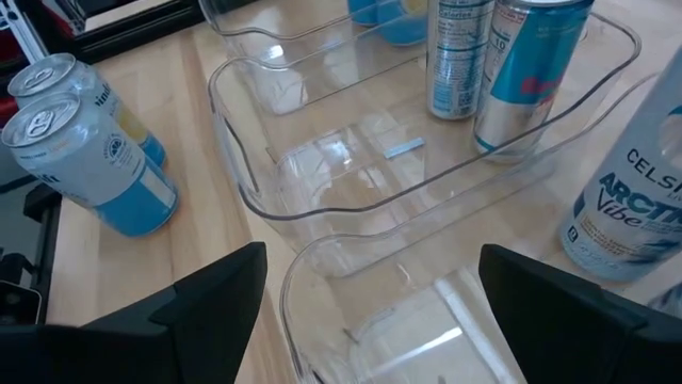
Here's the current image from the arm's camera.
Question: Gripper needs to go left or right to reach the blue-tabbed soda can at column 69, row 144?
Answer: I'd say left.

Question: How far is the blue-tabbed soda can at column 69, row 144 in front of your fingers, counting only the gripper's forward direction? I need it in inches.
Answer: It's 5.4 inches.

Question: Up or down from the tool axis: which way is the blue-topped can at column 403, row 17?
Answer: Shift up.

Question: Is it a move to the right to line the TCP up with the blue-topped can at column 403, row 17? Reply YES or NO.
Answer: YES.

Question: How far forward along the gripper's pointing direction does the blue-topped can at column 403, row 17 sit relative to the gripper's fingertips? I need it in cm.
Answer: Estimated 34.9 centimeters.

